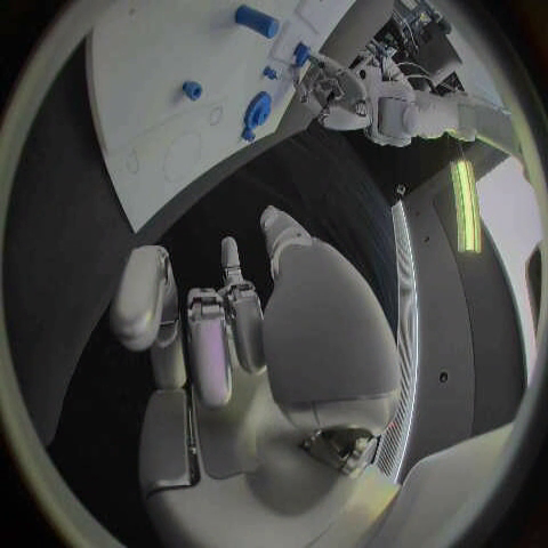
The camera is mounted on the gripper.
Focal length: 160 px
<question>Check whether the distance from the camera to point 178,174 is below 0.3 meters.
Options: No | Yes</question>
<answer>Yes</answer>
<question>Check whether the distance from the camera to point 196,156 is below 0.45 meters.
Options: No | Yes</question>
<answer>Yes</answer>
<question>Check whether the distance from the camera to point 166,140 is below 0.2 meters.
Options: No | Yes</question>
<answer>Yes</answer>
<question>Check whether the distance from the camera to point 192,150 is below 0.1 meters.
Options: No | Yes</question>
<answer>No</answer>
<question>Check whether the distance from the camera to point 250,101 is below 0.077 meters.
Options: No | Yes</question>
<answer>No</answer>
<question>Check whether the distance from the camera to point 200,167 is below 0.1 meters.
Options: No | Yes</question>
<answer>No</answer>
